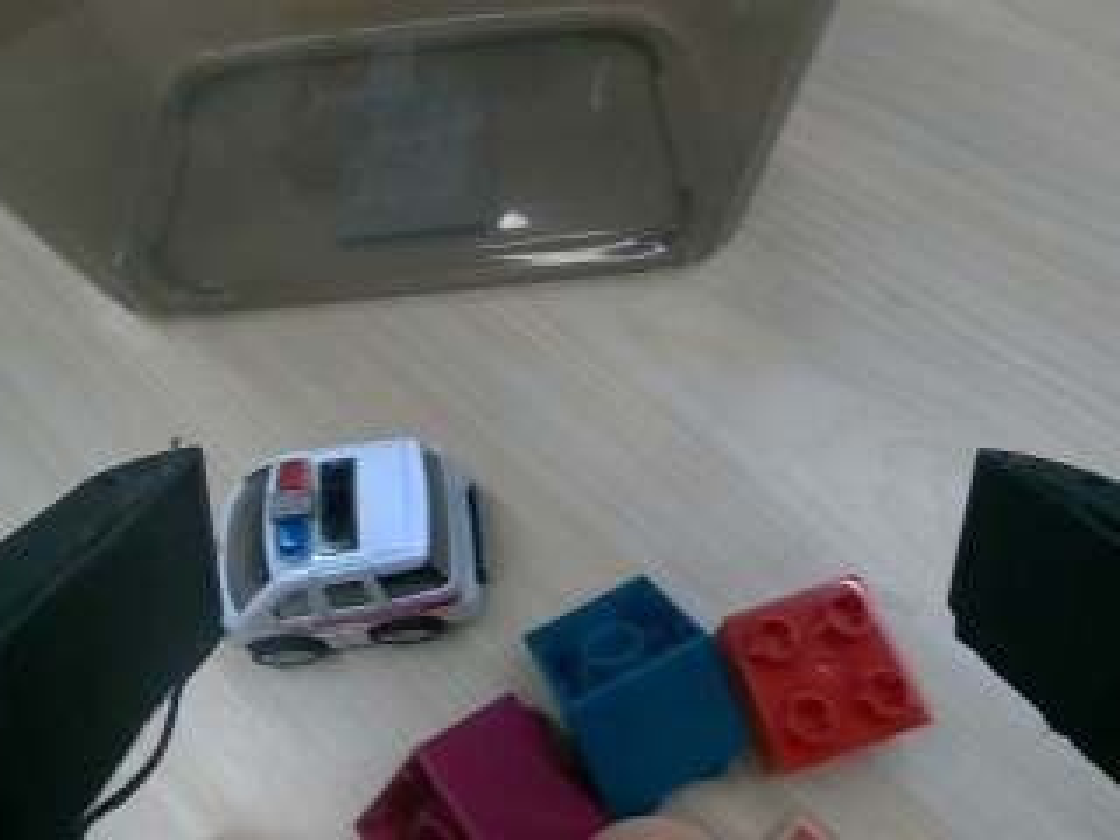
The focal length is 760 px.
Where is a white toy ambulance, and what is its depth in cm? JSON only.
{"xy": [351, 533], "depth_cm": 15.5}
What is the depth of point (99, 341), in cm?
22.9
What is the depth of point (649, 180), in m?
0.24
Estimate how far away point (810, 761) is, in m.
0.15
